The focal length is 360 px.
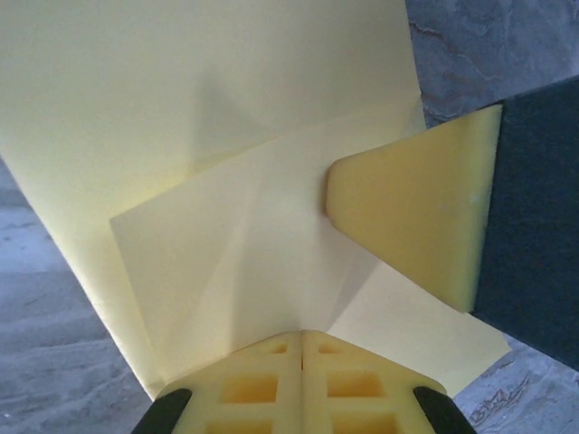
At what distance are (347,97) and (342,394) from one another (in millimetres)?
69

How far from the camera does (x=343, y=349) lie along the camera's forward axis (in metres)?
0.079

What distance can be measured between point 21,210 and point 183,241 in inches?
1.08

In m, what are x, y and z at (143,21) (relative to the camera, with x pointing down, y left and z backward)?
(-0.035, 0.027, -0.063)

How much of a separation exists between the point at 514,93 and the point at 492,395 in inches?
5.22

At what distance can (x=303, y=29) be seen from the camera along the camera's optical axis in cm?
8.0

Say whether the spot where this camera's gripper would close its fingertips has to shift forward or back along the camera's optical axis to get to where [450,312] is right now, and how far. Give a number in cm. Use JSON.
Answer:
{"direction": "forward", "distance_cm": 3.8}

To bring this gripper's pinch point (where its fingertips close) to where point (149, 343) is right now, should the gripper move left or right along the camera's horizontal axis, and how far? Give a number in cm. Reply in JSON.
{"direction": "left", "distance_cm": 3.1}

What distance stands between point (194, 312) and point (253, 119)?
0.143 feet

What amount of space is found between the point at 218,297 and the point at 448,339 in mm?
97

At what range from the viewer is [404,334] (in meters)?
0.118

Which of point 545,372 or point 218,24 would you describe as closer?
point 218,24

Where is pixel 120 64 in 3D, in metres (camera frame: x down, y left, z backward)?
(-0.027, 0.031, -0.062)

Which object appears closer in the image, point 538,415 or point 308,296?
point 308,296

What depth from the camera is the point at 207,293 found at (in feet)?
0.255

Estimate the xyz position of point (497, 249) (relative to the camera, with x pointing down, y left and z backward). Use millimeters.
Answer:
(5, -34, -58)

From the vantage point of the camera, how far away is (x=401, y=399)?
60 mm

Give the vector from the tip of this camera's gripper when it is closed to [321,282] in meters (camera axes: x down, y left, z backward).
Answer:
(-0.018, -0.006, -0.002)

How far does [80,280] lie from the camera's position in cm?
6.4

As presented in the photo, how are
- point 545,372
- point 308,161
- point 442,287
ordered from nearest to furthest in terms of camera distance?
point 442,287, point 308,161, point 545,372

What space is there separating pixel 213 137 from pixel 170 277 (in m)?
0.030

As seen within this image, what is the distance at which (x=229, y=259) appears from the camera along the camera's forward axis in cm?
7.9

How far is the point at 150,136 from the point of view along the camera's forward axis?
2.61 inches

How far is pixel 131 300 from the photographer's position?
0.069 metres

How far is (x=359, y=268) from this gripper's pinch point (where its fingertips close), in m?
0.028

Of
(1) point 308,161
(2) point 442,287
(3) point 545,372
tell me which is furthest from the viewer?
(3) point 545,372

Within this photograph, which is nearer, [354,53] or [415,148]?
[415,148]
